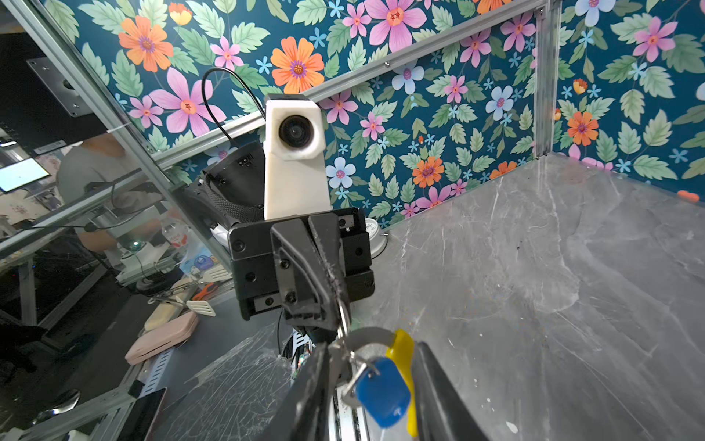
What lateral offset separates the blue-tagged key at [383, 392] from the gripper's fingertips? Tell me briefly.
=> 0.7 cm to the right to line up with the blue-tagged key at [383, 392].
